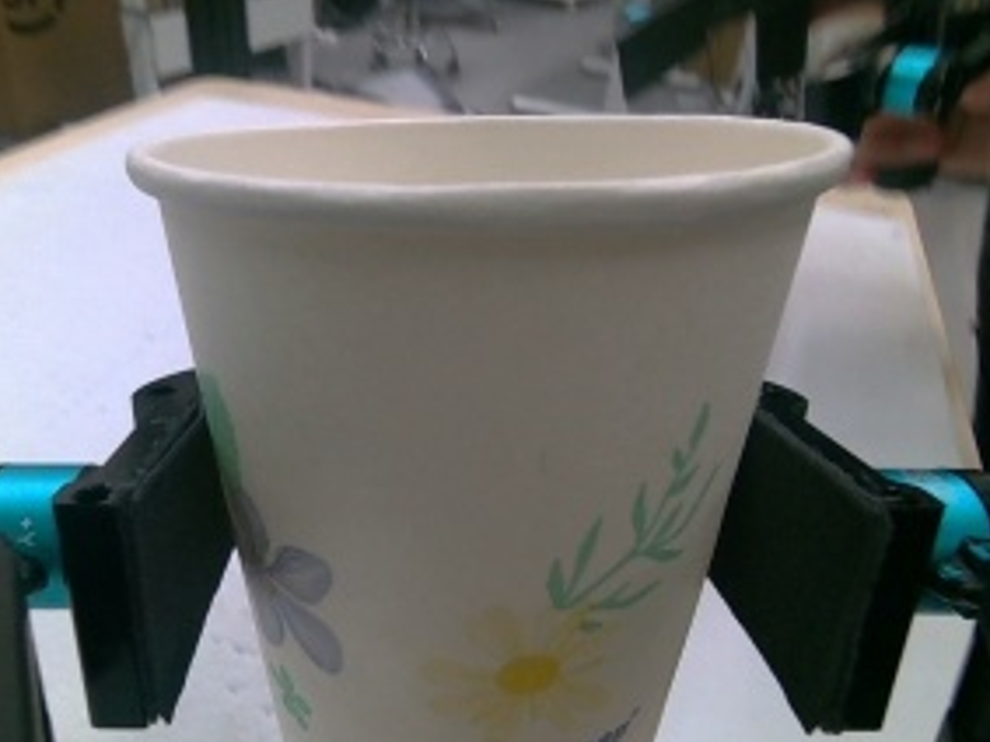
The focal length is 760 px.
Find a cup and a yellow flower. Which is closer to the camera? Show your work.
Cup: at (488, 288), depth ≈ 5.5 cm
Yellow flower: at (529, 684), depth ≈ 7.7 cm
Comparison: 5.5 < 7.7
Closer to the camera: cup
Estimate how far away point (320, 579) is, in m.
0.08
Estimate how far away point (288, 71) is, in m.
2.79
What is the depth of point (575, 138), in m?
0.10
